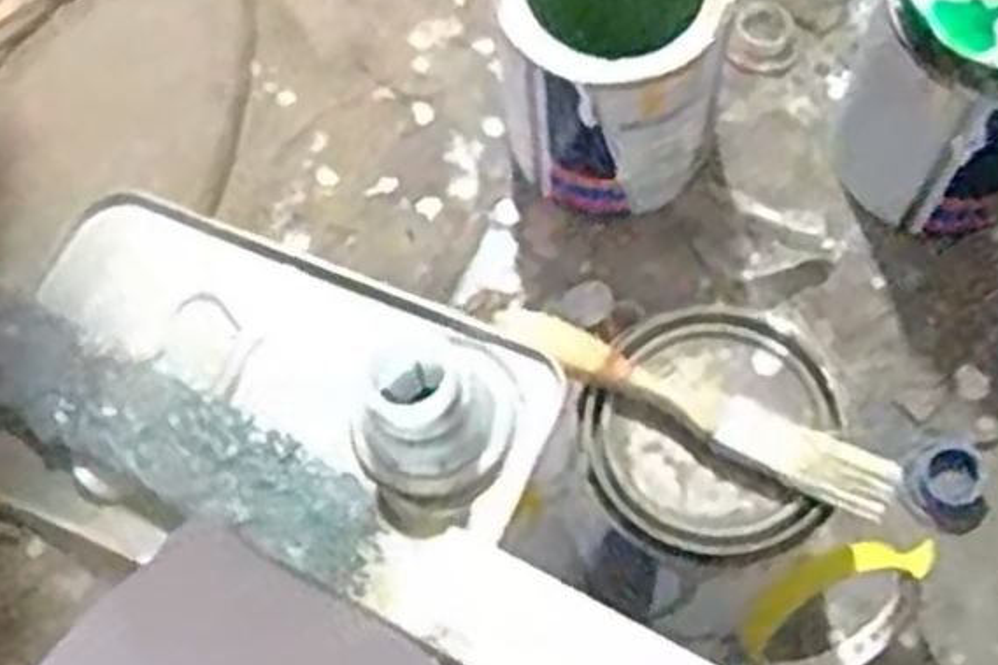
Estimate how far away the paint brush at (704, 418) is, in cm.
51.9
